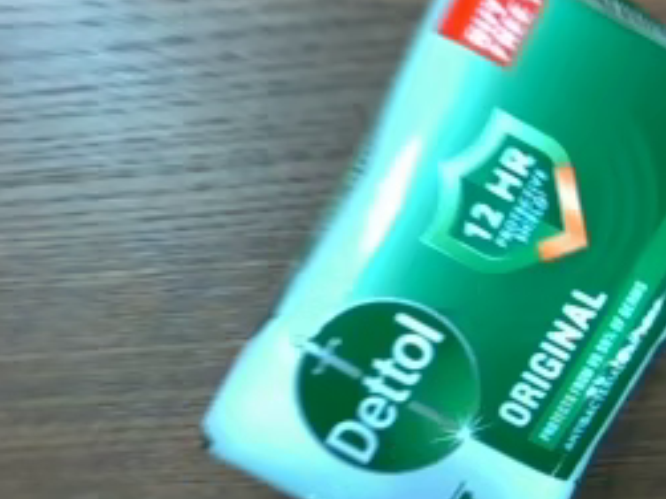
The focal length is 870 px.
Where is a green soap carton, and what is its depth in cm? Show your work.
Location: (579, 155)
Opposite edges: (348, 188), (650, 354)
Span in pixels = √((650 − 348)² + (354 − 188)²) = 345 px
True span ≈ 5.1 cm
Depth = focal length × true span ÷ span in pixels = 870 × 5.1 ÷ 345 = 12.9 cm
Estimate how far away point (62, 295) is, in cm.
16.7
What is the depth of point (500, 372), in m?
0.129
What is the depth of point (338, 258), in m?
0.132
